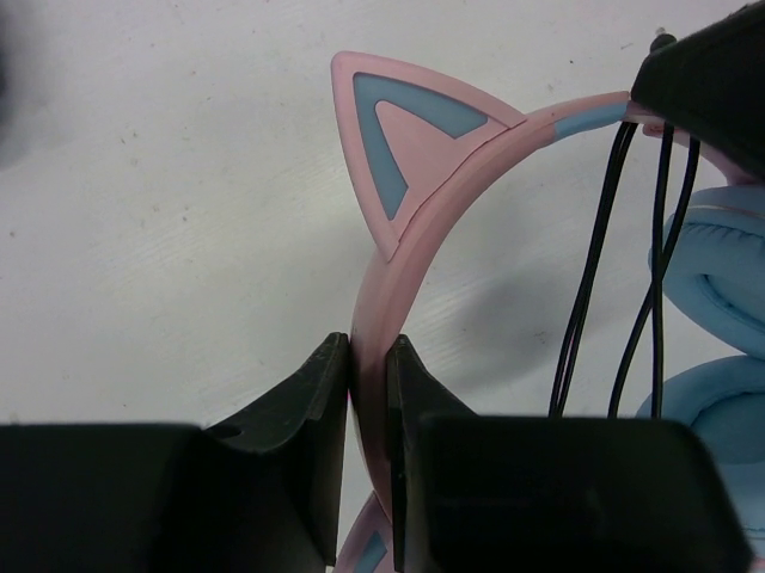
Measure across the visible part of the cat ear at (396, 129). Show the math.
Physical size ≈ 3.9 cm
Edges: (332, 67), (446, 178)
Apparent size = √((446 - 332)² + (178 - 67)²) = 159 px
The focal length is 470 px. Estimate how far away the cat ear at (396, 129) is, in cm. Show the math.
Depth = focal length × physical size / apparent size = 470 × 3.9 / 159 = 11.5 cm
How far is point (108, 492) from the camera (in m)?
0.032
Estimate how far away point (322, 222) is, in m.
0.301
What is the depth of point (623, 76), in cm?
31.6
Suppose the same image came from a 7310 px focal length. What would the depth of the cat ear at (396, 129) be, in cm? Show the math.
Depth = focal length × physical size / apparent size = 7310 × 3.9 / 159 = 179.3 cm
